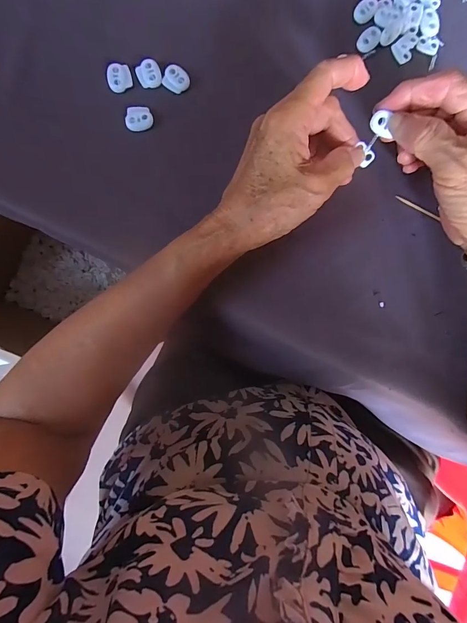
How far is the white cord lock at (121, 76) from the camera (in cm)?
28.1
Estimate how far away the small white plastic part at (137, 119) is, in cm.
28.3
